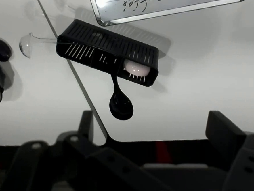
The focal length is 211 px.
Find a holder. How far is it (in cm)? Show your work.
Location: (108, 45)
Edge pixels: (60, 35), (157, 69)
Size in the image = sqrt((157 - 60)**2 + (69 - 35)**2) = 103 px
Real size ~ 24.8 cm
Depth = focal length * real size / size in the image = 211 * 24.8 / 103 = 50.8 cm
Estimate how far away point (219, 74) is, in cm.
60.1
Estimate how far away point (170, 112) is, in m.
0.740
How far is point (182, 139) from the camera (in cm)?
81.5
